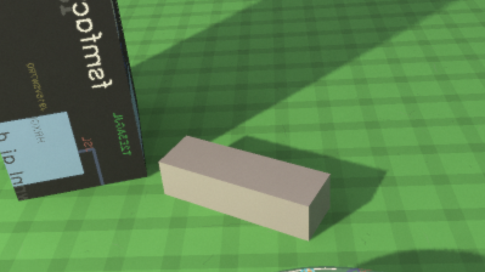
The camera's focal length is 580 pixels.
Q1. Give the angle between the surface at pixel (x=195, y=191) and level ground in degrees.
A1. 90 degrees.

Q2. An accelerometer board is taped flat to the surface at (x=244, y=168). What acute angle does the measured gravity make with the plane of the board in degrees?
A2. 90 degrees.

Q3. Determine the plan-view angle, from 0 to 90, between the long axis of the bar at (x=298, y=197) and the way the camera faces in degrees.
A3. 58 degrees.

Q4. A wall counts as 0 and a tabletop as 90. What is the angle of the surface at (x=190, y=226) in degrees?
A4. 90 degrees.

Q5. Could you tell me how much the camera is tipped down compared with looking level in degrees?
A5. 34 degrees.

